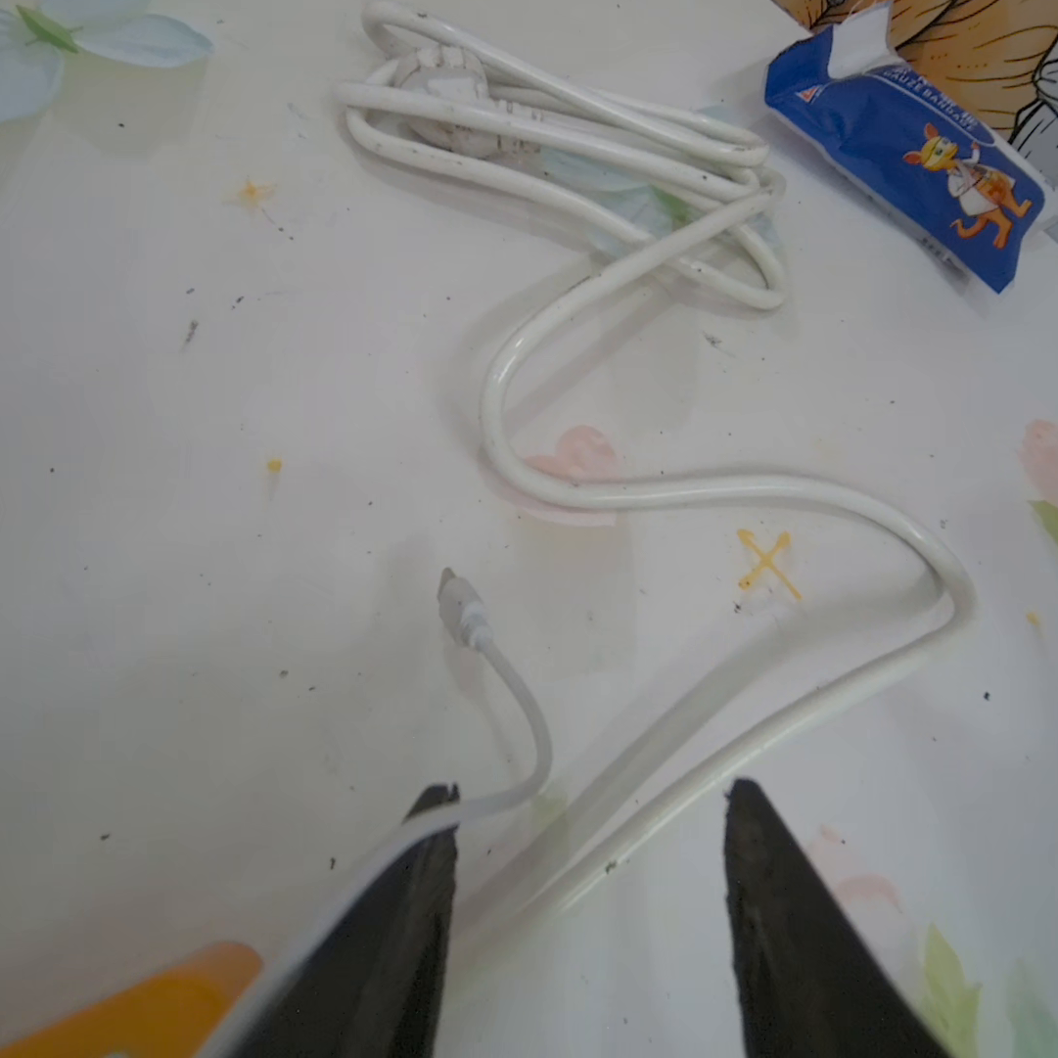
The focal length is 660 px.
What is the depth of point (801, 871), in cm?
7.6
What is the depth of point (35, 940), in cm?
13.3
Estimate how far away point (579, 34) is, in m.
0.329
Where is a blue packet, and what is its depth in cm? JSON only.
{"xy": [900, 138], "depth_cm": 29.7}
